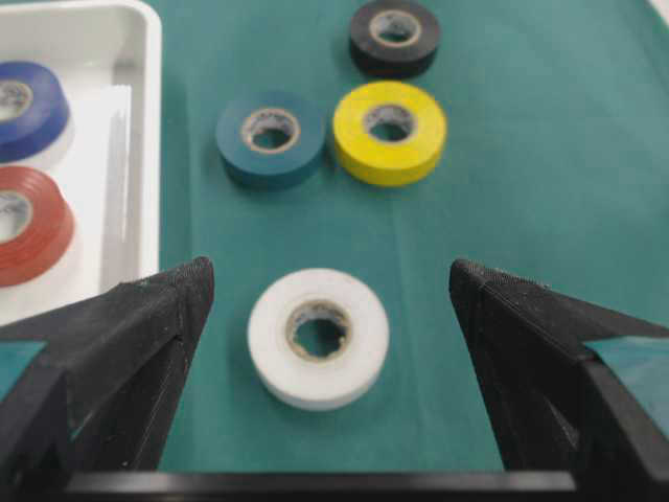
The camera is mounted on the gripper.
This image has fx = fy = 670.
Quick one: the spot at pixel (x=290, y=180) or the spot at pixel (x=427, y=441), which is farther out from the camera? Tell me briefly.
It would be the spot at pixel (x=290, y=180).
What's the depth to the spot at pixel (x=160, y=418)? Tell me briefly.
About 132 mm.
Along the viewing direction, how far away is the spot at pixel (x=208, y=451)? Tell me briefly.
The camera is 355 mm from the spot at pixel (x=208, y=451).
